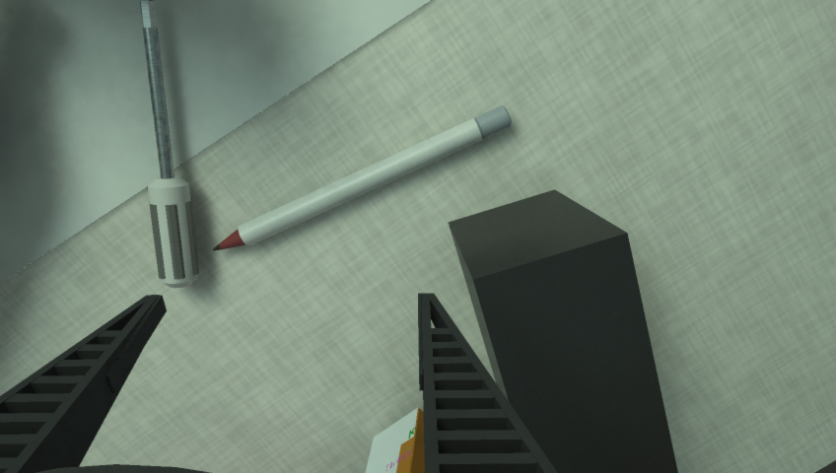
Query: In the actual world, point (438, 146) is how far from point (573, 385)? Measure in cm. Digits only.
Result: 10.9
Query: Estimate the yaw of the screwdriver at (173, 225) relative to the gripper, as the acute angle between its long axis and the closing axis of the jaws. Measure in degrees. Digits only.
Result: 90
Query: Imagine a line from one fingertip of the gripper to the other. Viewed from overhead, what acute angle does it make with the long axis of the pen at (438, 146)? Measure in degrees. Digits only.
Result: 24
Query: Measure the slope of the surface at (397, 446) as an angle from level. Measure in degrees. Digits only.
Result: 90
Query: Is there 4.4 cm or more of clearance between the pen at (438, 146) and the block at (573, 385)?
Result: no
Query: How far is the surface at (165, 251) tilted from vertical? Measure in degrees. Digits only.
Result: 84
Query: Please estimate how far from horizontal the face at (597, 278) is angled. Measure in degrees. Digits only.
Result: 0
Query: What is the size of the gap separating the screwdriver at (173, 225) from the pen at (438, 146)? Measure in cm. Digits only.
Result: 0.7
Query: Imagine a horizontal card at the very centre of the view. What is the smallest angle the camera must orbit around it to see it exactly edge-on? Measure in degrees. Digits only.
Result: 75
